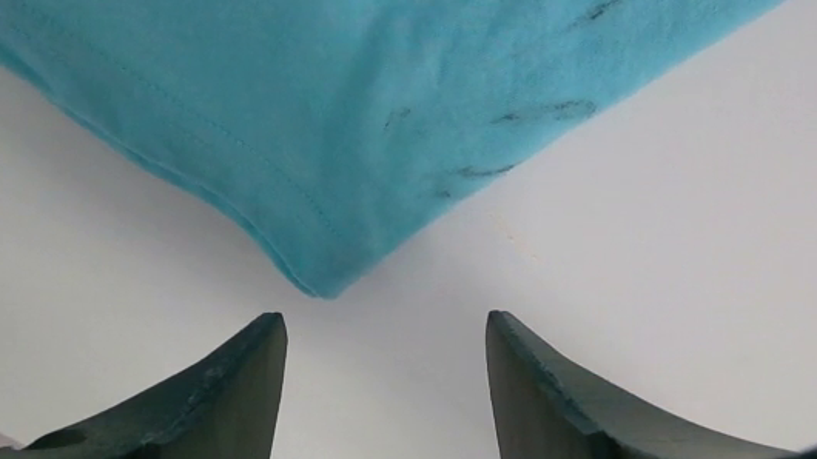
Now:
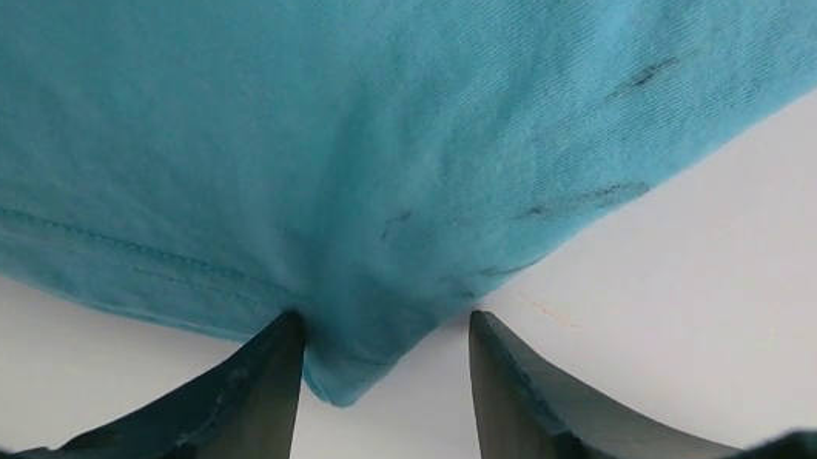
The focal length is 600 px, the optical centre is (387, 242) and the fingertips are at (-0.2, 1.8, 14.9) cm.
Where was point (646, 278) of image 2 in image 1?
[593, 210]
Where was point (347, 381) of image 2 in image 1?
[336, 268]
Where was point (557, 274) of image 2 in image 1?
[522, 199]
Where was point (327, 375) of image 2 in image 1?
[318, 262]
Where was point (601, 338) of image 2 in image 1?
[555, 271]
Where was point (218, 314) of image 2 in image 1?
[230, 185]
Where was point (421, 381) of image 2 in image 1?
[399, 291]
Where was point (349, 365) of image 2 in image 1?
[339, 251]
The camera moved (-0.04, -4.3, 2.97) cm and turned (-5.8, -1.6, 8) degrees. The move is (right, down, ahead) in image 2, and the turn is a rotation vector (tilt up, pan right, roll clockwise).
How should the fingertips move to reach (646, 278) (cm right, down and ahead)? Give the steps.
Same point in image 1: (593, 210)
Lens distortion: small
Without the rotation = (593, 210) rotated by (5.8, 1.6, -8) degrees = (604, 118)
Disparity in y = 118 - 278 = -160 px
Pixels from centre = 118 - 242 = -124 px
Depth = (focal length * move down - pixels from centre * move ahead) / disparity = (600 * (-4.3) - (-124) * 2.97) / (-160) = (-2580 - (-368.28)) / (-160) = -2211.72 / (-160) = 13.8 cm
Right of the camera = (x - centre x) * depth / focal length = (646 - 387) * 13.8 / 600 = 6.0 cm
Down from the camera = (y - centre y) * depth / focal length = (278 - 242) * 13.8 / 600 = 0.8 cm
From the fingertips = (right, down, depth) - fingertips = (6.0, 0.8, 13.8) - (-0.2, 1.8, 14.9) = (6.2, -1.0, -1.1) cm
Between the fingers? no
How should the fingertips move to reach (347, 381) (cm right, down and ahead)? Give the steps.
Same point in image 1: (336, 268)
Lens distortion: small
Without the rotation = (336, 268) rotated by (5.8, 1.6, -8) degrees = (353, 213)
Disparity in y = 213 - 381 = -168 px
Pixels from centre = 213 - 242 = -29 px
Depth = (focal length * move down - pixels from centre * move ahead) / disparity = (600 * (-4.3) - (-29) * 2.97) / (-168) = (-2580 - (-86.13)) / (-168) = -2493.87 / (-168) = 14.8 cm
Right of the camera = (x - centre x) * depth / focal length = (347 - 387) * 14.8 / 600 = -1.0 cm
Down from the camera = (y - centre y) * depth / focal length = (381 - 242) * 14.8 / 600 = 3.4 cm
From the fingertips = (right, down, depth) - fingertips = (-1.0, 3.4, 14.8) - (-0.2, 1.8, 14.9) = (-0.8, 1.6, -0.1) cm
Between the fingers? yes
